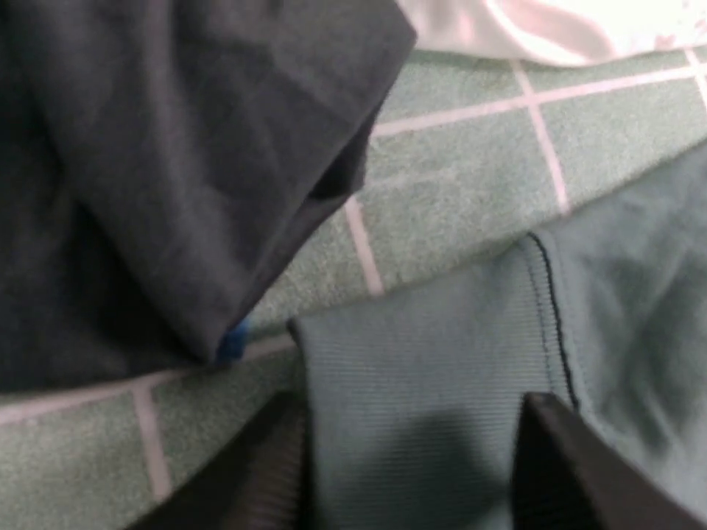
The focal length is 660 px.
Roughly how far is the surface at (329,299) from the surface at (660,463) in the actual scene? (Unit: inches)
about 2.8 inches
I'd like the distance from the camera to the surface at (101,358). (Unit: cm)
about 10.6 centimetres
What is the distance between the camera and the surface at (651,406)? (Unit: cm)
about 12.9 centimetres
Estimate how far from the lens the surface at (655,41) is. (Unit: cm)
about 16.2 centimetres
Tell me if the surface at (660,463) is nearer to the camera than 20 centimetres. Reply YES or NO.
YES
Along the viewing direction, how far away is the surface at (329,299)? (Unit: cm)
about 13.2 centimetres
